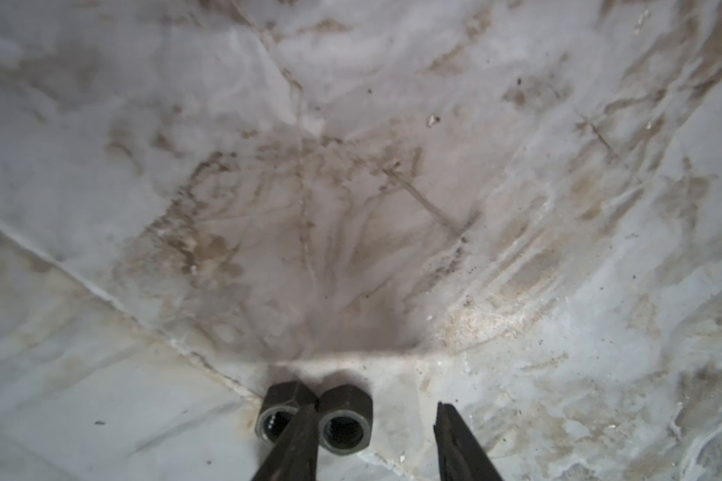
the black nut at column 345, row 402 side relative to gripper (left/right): left
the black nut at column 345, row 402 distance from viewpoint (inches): 4
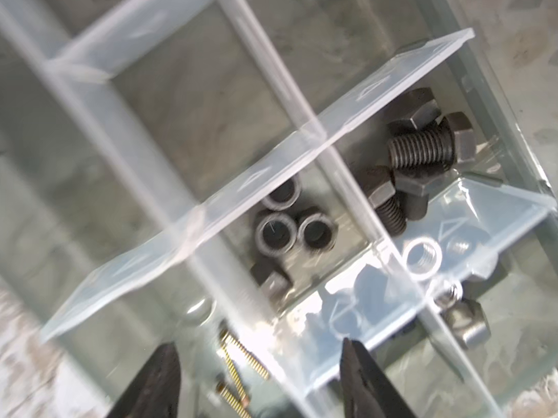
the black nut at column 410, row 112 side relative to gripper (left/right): right
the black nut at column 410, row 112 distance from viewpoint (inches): 6
